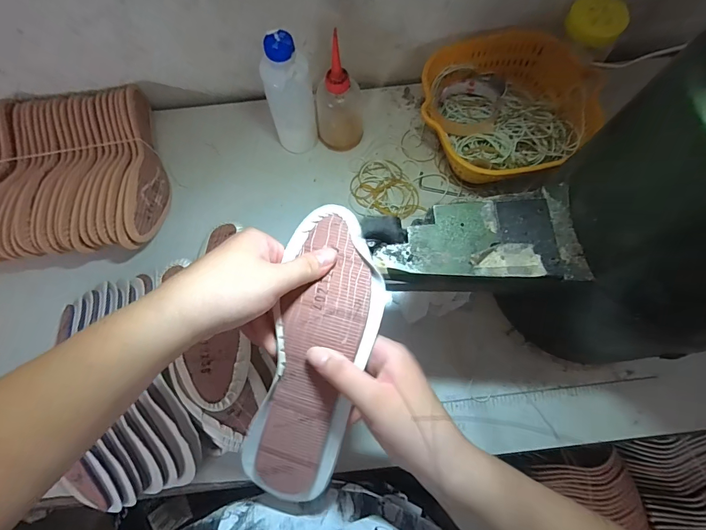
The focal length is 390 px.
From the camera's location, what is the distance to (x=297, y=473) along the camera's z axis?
32.2cm

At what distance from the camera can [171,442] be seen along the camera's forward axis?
0.43 meters

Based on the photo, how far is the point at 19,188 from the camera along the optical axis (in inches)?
18.34

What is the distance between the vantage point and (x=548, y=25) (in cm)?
50.9

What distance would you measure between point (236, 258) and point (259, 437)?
0.513ft

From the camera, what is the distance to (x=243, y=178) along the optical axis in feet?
1.87

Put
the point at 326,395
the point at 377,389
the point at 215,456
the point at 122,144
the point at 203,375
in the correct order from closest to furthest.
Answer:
the point at 377,389 → the point at 326,395 → the point at 203,375 → the point at 215,456 → the point at 122,144

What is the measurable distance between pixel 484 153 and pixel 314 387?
1.162ft

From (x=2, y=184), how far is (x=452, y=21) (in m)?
0.60

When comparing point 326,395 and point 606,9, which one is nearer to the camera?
point 326,395

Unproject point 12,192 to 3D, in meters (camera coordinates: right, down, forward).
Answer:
(-0.406, -0.086, 0.465)

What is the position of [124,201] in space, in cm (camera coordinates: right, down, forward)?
(-27.3, -7.6, 46.6)

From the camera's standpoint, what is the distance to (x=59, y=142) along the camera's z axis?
514 millimetres

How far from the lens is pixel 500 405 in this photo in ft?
1.51

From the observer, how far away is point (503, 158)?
48.1 centimetres

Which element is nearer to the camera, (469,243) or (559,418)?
(469,243)

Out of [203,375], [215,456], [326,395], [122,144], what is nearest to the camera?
[326,395]

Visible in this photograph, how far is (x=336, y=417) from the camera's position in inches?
12.33

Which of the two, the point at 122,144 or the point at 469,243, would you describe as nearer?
the point at 469,243

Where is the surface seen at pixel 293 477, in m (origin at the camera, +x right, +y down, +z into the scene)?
(-0.049, 0.175, 0.322)

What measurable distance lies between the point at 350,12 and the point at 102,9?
0.915 ft

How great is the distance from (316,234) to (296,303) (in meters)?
0.06

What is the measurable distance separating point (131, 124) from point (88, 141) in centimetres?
6.1
